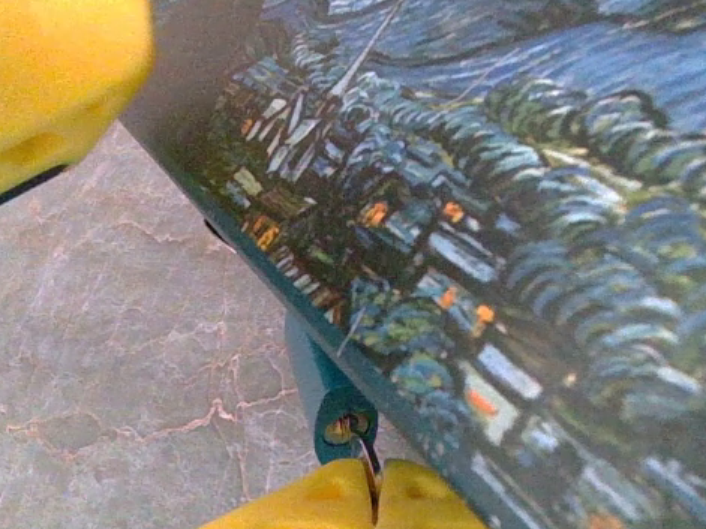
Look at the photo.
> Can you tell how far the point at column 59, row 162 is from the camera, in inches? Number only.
4.5
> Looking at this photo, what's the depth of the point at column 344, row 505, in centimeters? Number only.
7.6
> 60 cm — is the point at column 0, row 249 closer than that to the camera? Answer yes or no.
yes
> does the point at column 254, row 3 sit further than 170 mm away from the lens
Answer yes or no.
no
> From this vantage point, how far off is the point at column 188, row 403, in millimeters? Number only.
197
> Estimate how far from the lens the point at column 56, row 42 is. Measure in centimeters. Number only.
9.2
